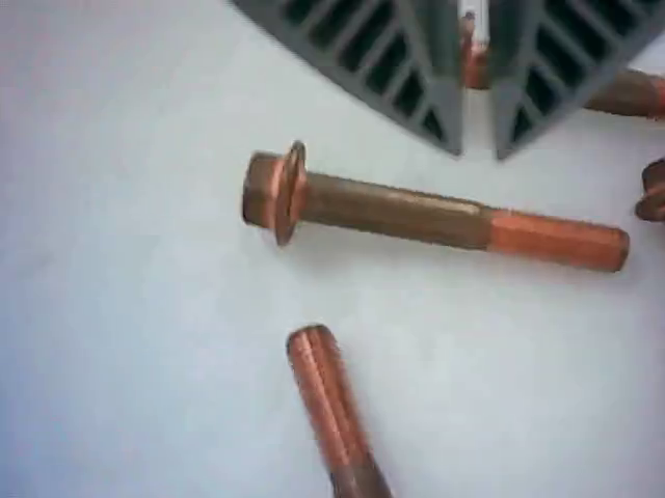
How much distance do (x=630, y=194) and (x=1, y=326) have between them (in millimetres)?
270

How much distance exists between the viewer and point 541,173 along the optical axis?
192 mm

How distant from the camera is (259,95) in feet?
0.633

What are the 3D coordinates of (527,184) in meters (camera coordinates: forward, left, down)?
(0.193, -0.080, -0.026)

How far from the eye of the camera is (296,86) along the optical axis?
0.628 ft

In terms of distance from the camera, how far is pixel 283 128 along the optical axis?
19.5 cm

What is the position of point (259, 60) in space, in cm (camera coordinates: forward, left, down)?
(19.0, 2.9, -7.6)

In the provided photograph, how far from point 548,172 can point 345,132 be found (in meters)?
0.084

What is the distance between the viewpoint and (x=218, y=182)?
0.650 ft

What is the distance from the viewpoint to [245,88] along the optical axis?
0.193 m

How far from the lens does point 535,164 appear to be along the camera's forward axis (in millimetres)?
192

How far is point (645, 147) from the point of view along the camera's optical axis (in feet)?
0.615

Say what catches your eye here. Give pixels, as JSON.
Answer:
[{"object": "long bolt", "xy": [427, 212]}]
